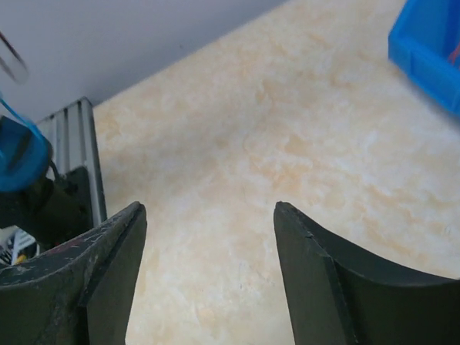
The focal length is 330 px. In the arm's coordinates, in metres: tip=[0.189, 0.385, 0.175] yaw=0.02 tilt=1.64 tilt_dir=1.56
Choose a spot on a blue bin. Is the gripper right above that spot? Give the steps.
Blue bin: pixel (457, 4)
Going straight down, the gripper lands at: (284, 328)
Gap right in the picture: about 0.235 m
Gap up in the picture: about 0.264 m
Picture right, in the arm's axes = (cos(yaw), sin(yaw)) = (cos(0.02), sin(0.02)) = (1.000, 0.020)
Picture up, in the arm's axes = (-sin(yaw), cos(yaw)) = (-0.020, 1.000)
Move = gap right * picture right + gap up * picture up = 0.235 * (1.000, 0.020) + 0.264 * (-0.020, 1.000) = (0.230, 0.269) m
Goal = tip + move = (0.189, 0.385) + (0.230, 0.269) = (0.419, 0.654) m
Distance to move = sqrt(0.230^2 + 0.269^2) = 0.354 m
Lined up (within 0.02 m)? 0.354 >= 0.02, so no
